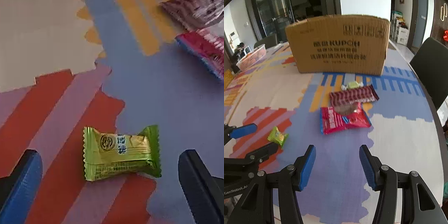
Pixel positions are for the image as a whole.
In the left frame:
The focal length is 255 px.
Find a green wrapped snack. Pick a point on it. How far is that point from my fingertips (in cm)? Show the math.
Where the fingertips would meet: pixel (109, 155), depth ~ 13.1 cm
Green wrapped snack: pixel (121, 154), depth ~ 13.7 cm
Forward = object depth - fingertip depth = 13.7 - 13.1 = 0.6 cm
Right of the fingertips ~ 0.7 cm
Down from the fingertips ~ 0.1 cm
Total distance = sqrt(forward**2 + right**2 + down**2) = sqrt(0.6**2 + 0.7**2 + 0.1**2) = 0.9 cm
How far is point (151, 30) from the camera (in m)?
0.204
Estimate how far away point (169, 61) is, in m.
0.188
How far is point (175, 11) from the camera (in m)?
0.213
